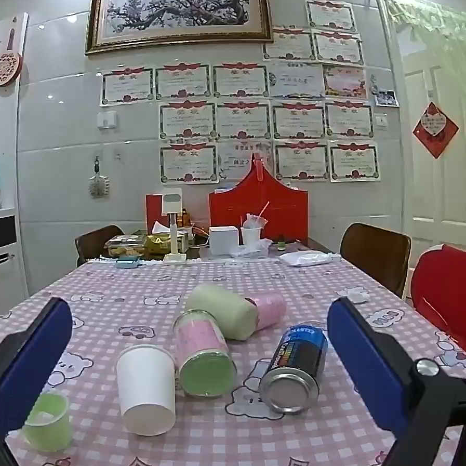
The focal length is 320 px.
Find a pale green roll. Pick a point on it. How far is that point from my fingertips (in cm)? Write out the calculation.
Where the fingertips would meet: at (200, 298), depth ~ 12.9 cm
Pale green roll: at (236, 316), depth ~ 45.4 cm
Forward = object depth - fingertip depth = 45.4 - 12.9 = 32.5 cm
Right of the fingertips ~ 5.6 cm
Down from the fingertips ~ 12.1 cm
Total distance = sqrt(forward**2 + right**2 + down**2) = sqrt(32.5**2 + 5.6**2 + 12.1**2) = 35.1 cm
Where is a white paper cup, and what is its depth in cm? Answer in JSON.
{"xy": [143, 365], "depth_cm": 30.7}
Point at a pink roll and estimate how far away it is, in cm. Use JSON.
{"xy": [270, 305], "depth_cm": 50.1}
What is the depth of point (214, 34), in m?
1.420
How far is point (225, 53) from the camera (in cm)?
143.5
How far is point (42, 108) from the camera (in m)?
1.523
